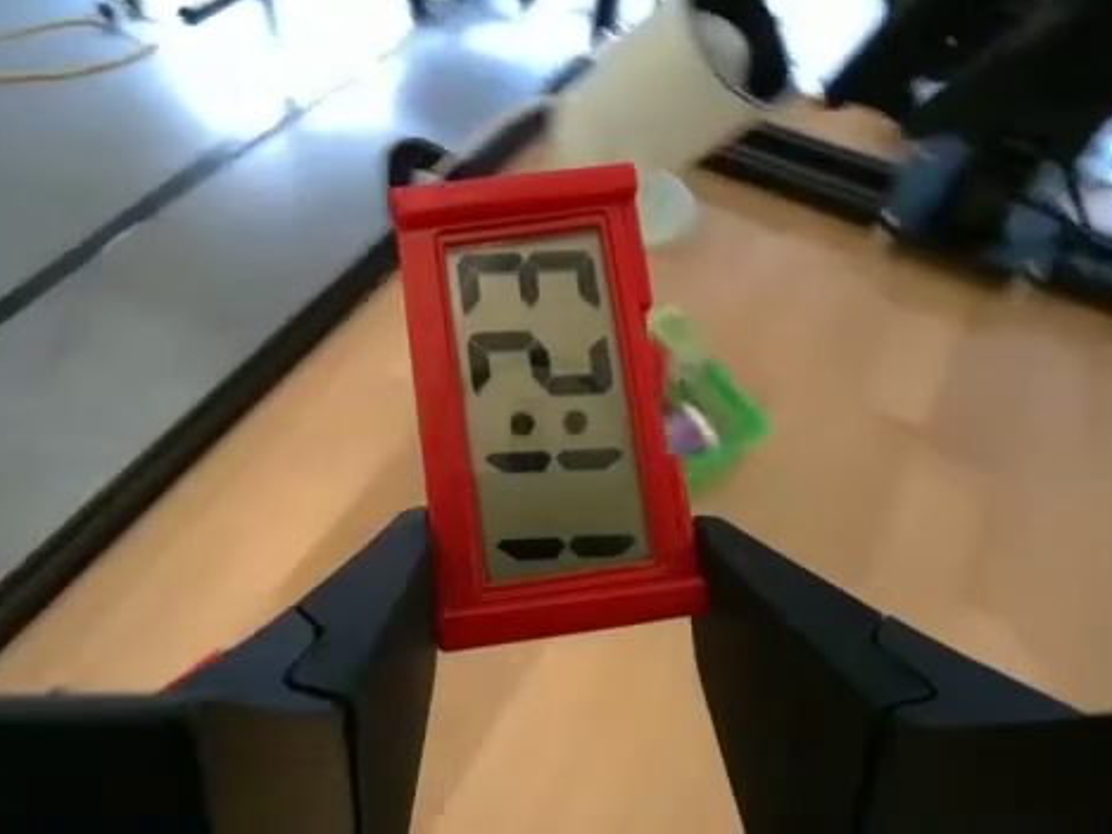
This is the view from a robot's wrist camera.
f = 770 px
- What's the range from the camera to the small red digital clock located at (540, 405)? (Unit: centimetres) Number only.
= 9.9
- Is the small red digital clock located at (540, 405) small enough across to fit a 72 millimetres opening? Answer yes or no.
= yes
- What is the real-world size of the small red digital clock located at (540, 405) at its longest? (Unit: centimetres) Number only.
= 5.8
